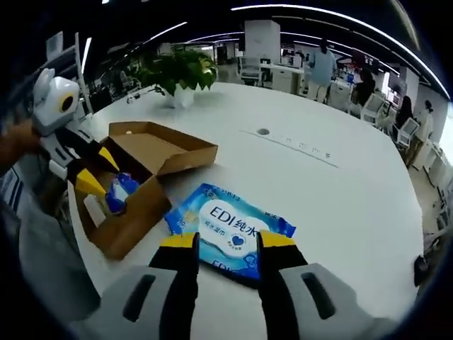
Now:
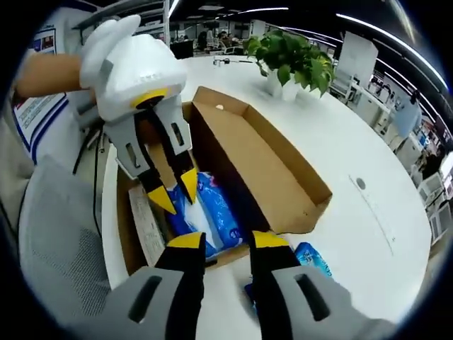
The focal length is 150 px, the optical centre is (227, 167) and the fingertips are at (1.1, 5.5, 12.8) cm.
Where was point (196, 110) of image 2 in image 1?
[111, 140]
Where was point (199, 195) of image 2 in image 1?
[123, 185]
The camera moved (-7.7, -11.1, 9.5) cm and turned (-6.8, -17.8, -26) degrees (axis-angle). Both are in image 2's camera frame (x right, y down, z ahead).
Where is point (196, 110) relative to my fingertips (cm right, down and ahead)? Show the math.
Match in image 1: (111, 140)
Lens distortion: too large to triangulate
Depth by eye ≈ 27.3 cm
Right of the camera ≈ -6.0 cm
Down from the camera ≈ -11.2 cm
From the fingertips = (right, down, depth) − fingertips = (-6.0, -11.2, 27.3) − (1.1, 5.5, 12.8) = (-7.1, -16.7, 14.5) cm
Between the fingers? no
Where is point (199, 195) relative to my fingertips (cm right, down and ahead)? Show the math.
Match in image 1: (123, 185)
Lens distortion: too large to triangulate
Depth by eye ≈ 20.2 cm
Right of the camera = (x − centre x) × depth ÷ focal length = (199 − 227) × 20.2 ÷ 150 = -3.8 cm
Down from the camera = (y − centre y) × depth ÷ focal length = (195 − 167) × 20.2 ÷ 150 = 3.8 cm
From the fingertips = (right, down, depth) − fingertips = (-3.8, 3.8, 20.2) − (1.1, 5.5, 12.8) = (-4.9, -1.7, 7.4) cm
Between the fingers? no
